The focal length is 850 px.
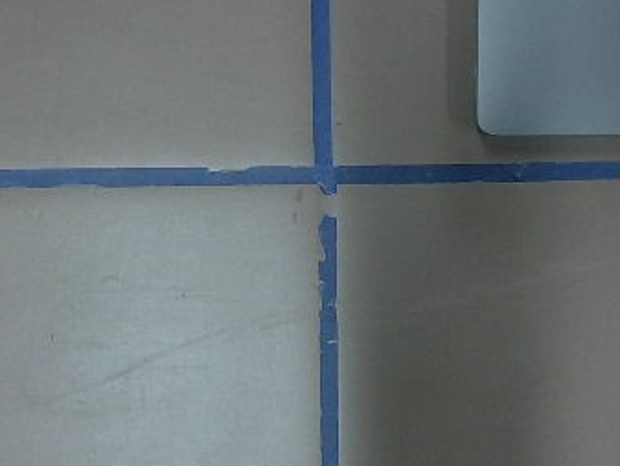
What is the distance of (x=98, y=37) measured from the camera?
1.505ft

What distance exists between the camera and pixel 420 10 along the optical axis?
45.0cm

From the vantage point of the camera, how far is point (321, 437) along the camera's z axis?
0.475m

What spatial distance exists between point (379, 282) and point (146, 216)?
0.132m

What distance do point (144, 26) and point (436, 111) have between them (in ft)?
0.530

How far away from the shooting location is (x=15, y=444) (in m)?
0.483

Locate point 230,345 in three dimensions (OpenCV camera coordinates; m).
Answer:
(-0.044, 0.062, 0.472)

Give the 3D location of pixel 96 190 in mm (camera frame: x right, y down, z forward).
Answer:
(-115, -23, 467)

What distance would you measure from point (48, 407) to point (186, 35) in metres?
0.219

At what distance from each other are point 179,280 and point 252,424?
3.55 inches

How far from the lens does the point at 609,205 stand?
1.495 ft

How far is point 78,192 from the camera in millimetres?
467

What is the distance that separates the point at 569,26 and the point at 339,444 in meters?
0.257

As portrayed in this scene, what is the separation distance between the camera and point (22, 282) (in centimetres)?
47.4

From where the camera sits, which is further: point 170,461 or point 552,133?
point 170,461

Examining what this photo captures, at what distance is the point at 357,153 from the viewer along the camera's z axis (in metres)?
0.459

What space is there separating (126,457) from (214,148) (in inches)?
7.10

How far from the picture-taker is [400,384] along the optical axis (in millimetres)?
470

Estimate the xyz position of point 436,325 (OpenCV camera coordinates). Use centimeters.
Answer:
(7.0, 5.1, 46.6)
